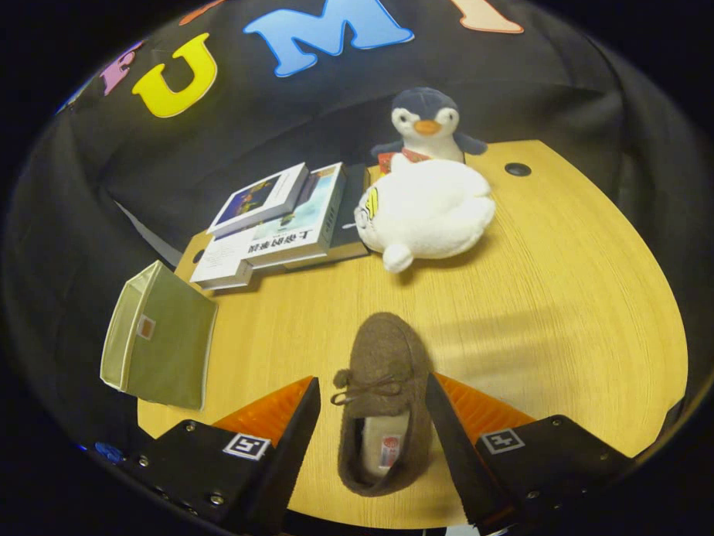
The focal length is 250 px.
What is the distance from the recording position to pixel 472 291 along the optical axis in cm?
30.7

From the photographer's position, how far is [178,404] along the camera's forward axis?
0.293m

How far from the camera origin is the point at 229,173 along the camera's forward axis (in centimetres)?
68.3

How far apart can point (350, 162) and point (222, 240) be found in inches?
16.22

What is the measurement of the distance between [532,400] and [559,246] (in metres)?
0.253

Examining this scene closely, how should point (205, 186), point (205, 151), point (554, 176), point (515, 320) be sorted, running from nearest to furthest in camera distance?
point (515, 320)
point (554, 176)
point (205, 151)
point (205, 186)

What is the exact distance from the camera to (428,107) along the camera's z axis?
0.264m

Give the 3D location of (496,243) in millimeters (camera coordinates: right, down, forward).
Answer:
(207, -45, 338)

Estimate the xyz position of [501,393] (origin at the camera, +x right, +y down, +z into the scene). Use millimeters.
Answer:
(156, 157, 213)

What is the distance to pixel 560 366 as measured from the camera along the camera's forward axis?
0.652 feet

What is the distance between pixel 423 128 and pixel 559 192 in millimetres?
301

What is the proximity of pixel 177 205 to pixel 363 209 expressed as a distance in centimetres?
83.1

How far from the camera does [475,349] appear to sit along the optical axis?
0.259 metres

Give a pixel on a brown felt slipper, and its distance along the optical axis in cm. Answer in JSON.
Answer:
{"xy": [381, 401], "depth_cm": 20.4}

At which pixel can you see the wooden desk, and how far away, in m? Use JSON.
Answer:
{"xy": [566, 315], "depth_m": 0.231}

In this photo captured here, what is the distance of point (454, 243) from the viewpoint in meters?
0.289

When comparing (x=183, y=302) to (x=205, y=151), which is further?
(x=205, y=151)

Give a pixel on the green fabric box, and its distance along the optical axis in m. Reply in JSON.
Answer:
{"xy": [161, 339], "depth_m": 0.319}

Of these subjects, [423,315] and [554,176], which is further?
[554,176]

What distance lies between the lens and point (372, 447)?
18.3 cm
